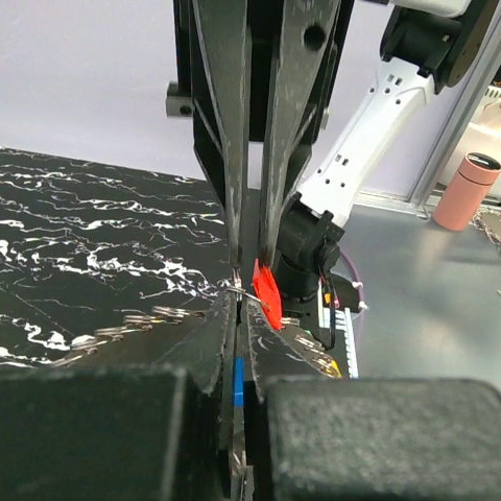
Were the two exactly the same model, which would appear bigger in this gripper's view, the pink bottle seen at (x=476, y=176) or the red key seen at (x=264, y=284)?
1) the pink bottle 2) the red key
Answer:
2)
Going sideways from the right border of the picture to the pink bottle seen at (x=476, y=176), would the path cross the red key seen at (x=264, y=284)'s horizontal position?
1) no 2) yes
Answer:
1)
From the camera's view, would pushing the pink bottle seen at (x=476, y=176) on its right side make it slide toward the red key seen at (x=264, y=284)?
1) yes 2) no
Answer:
1)
